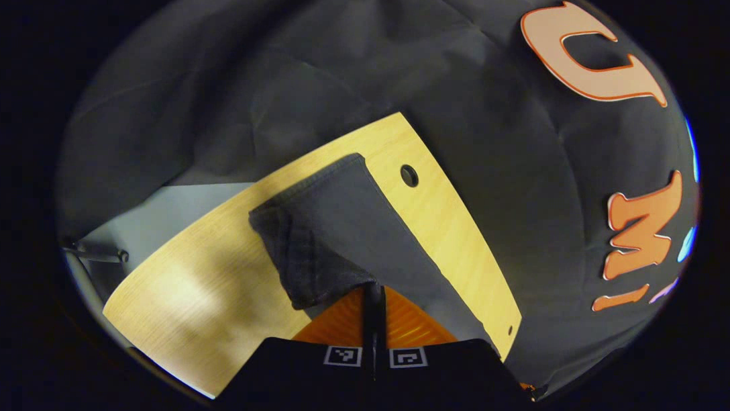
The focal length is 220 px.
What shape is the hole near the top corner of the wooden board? Round
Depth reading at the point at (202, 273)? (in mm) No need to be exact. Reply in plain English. The depth of the point at (202, 273) is 180mm.
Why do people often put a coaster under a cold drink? A coaster keeps condensation from the drink from marking the surface below.
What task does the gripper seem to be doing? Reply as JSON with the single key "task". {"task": "handling or folding a dark cloth on a wooden board"}
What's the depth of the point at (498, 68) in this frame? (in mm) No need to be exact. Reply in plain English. From the viewpoint of this photo, the point at (498, 68) is 306mm away.
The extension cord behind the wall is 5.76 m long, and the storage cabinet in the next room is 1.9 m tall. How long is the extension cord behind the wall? The extension cord behind the wall is 5.76 m long.
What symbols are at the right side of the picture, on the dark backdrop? Large orange letters
